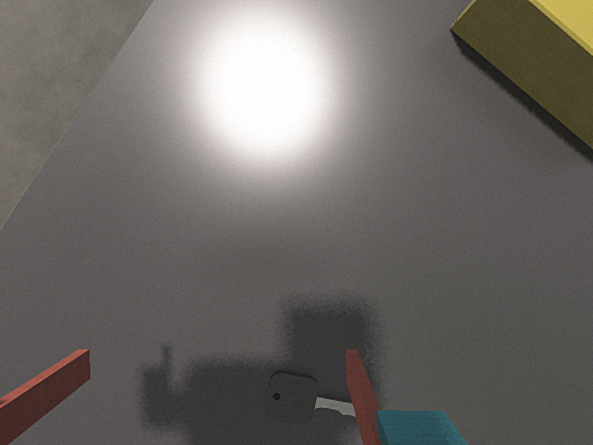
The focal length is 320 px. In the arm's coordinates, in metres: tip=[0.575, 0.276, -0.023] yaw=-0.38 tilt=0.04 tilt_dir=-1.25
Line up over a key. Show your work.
Key: at (299, 399)
Going straight down, the gripper lands at: (245, 302)
Offset right in the image ≈ 0.028 m
Offset up in the image ≈ -0.050 m
Image right, in the arm's axes = (cos(yaw), sin(yaw)) = (cos(-0.38), sin(-0.38)) = (0.929, -0.371)
Image up, in the arm's axes = (-sin(yaw), cos(yaw)) = (0.371, 0.929)
Move = offset right × image right + offset up × image up = 0.028 × (0.929, -0.371) + (-0.050) × (0.371, 0.929) = (0.007, -0.057) m
Target = tip + move = (0.575, 0.276) + (0.007, -0.057) = (0.582, 0.219) m
Length of the move = √(0.007² + (-0.057)²) = 0.057 m
Lined up already (within 0.02 m)? 0.057 ≥ 0.02, so no
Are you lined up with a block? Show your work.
Block: at (540, 52)
Going straight down, the gripper lands at: (245, 302)
Offset right in the image ≈ 0.129 m
Offset up in the image ≈ 0.113 m
Image right, in the arm's axes = (cos(yaw), sin(yaw)) = (cos(-0.38), sin(-0.38)) = (0.929, -0.371)
Image up, in the arm's axes = (-sin(yaw), cos(yaw)) = (0.371, 0.929)
Move = offset right × image right + offset up × image up = 0.129 × (0.929, -0.371) + 0.113 × (0.371, 0.929) = (0.162, 0.057) m
Target = tip + move = (0.575, 0.276) + (0.162, 0.057) = (0.737, 0.333) m
Length of the move = √(0.162² + 0.057²) = 0.172 m
Lined up (within 0.02 m)? 0.172 ≥ 0.02, so no
